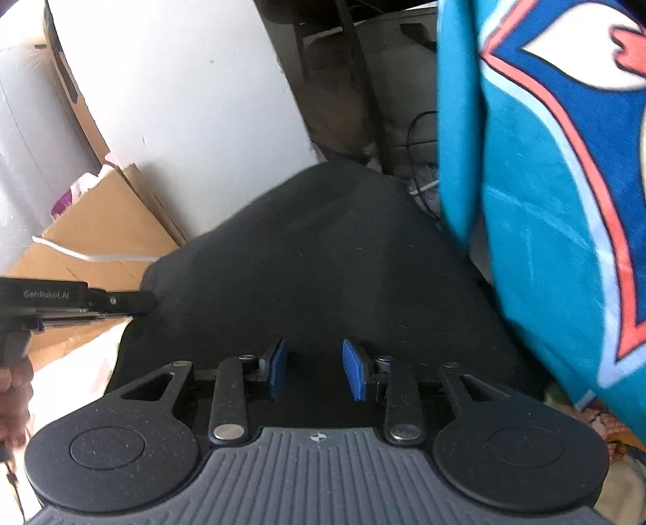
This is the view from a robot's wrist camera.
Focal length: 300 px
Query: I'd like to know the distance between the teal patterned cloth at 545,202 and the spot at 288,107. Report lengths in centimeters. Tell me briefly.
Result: About 28.7 centimetres, straight-line.
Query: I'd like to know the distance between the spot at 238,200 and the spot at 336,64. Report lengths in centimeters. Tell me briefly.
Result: About 32.6 centimetres, straight-line.
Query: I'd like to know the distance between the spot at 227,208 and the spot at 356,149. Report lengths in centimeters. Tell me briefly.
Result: About 29.2 centimetres, straight-line.
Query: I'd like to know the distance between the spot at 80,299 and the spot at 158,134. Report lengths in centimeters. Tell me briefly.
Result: About 21.1 centimetres, straight-line.
